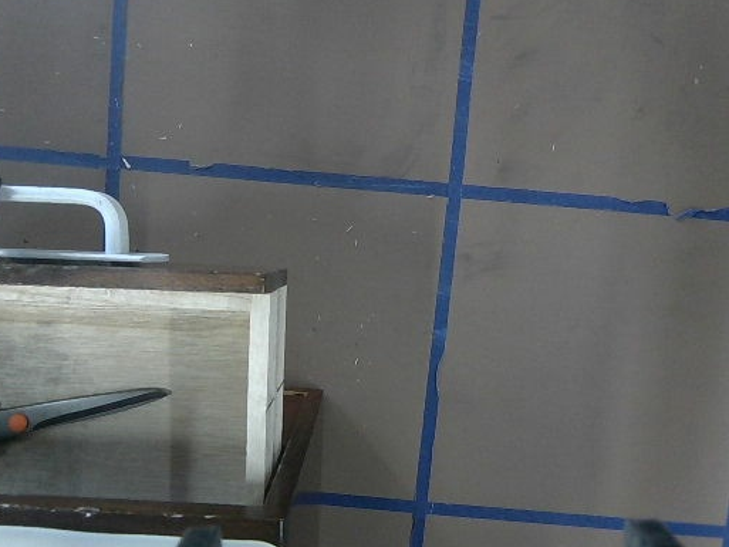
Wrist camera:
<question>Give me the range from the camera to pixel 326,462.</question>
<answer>19.4 inches</answer>
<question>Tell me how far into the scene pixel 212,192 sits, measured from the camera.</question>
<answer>18.7 inches</answer>
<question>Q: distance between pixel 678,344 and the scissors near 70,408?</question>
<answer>16.2 inches</answer>
